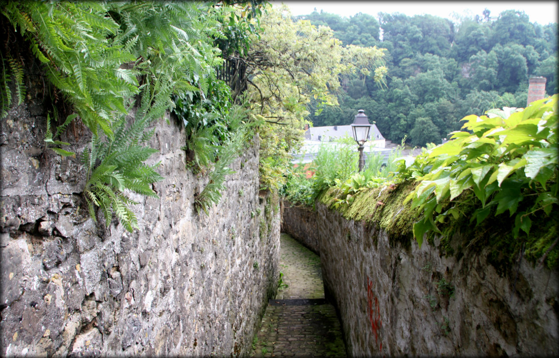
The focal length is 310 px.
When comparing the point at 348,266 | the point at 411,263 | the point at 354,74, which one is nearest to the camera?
the point at 411,263

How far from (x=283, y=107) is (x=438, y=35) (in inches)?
711

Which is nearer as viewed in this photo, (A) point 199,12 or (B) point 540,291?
(B) point 540,291

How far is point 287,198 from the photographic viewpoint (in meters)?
13.6

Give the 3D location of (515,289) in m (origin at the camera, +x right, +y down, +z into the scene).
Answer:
(0.80, 0.37, 1.06)

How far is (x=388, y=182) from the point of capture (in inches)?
131

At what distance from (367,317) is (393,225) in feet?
4.41

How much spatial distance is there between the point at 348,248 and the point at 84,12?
382 centimetres

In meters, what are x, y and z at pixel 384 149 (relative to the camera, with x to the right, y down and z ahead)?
(4.45, -1.24, 13.23)

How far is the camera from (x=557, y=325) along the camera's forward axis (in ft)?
2.98

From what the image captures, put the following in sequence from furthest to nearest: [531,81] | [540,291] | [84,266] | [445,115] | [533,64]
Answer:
[445,115], [533,64], [531,81], [84,266], [540,291]

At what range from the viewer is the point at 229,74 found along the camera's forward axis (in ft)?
17.9

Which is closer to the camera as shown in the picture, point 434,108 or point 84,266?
point 84,266

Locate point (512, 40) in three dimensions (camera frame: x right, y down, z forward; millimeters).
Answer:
(11686, -6941, 15688)

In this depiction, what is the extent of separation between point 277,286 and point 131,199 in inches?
270

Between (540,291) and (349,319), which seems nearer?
(540,291)

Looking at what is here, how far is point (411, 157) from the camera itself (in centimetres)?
264

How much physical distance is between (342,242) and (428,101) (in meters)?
17.4

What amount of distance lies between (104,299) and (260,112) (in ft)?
17.6

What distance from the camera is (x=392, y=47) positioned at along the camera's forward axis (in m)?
19.0

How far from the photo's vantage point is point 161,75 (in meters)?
1.77

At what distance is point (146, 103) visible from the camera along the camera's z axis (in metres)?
1.54

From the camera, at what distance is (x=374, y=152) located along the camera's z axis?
24.3 ft
